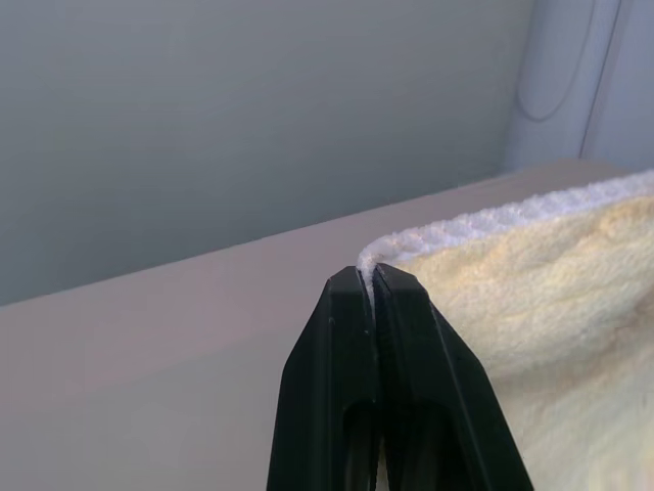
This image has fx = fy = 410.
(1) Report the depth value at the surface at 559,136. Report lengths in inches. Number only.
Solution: 38.4
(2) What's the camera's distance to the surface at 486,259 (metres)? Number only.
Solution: 0.101
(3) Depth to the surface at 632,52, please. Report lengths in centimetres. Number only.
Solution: 85.4
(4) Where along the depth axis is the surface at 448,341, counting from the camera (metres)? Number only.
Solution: 0.070
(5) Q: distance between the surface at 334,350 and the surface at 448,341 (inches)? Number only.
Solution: 0.8
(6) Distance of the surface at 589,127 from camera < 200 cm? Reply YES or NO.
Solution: YES
